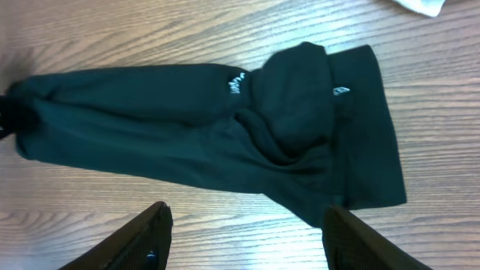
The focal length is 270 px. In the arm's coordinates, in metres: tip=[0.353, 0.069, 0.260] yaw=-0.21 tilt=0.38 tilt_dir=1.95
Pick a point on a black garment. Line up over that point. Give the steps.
Black garment: at (277, 131)
Where the gripper would land: (289, 124)
Gap right in the picture ~ -0.016 m
Gap up in the picture ~ -0.008 m
Picture right, in the arm's axes = (cos(yaw), sin(yaw)) = (cos(-0.21), sin(-0.21)) = (0.978, -0.208)
Picture up, in the arm's axes = (-sin(yaw), cos(yaw)) = (0.208, 0.978)
Move = gap right * picture right + gap up * picture up = -0.016 * (0.978, -0.208) + (-0.008) * (0.208, 0.978) = (-0.017, -0.004) m
Target = tip + move = (0.353, 0.069) + (-0.017, -0.004) = (0.336, 0.065) m
Length of the move = sqrt((-0.017)**2 + (-0.004)**2) = 0.017 m
Lined up already (within 0.02 m)? 0.017 < 0.02, so yes
